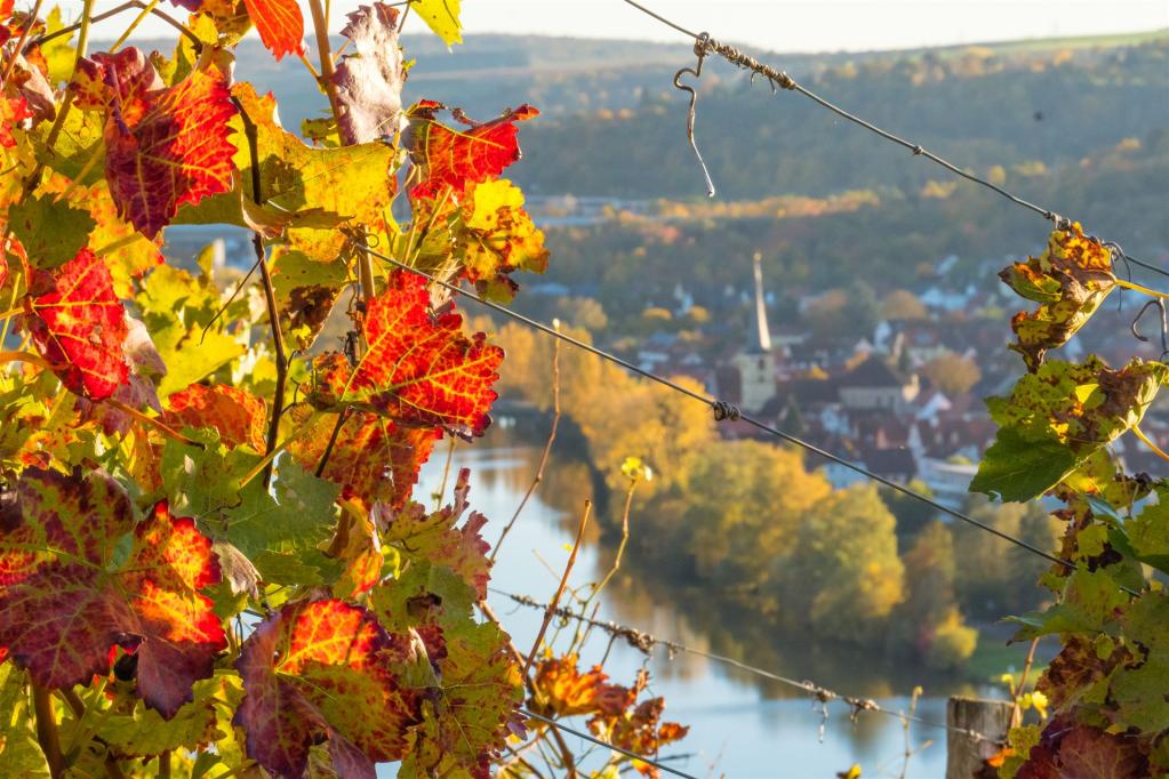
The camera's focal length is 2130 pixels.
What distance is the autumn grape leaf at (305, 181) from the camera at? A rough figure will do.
about 147 cm
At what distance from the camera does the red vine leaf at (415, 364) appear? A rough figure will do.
about 149 cm
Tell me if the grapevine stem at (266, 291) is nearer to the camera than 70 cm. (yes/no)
no
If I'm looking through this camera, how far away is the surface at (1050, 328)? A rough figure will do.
about 187 cm
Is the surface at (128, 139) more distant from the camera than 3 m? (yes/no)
no
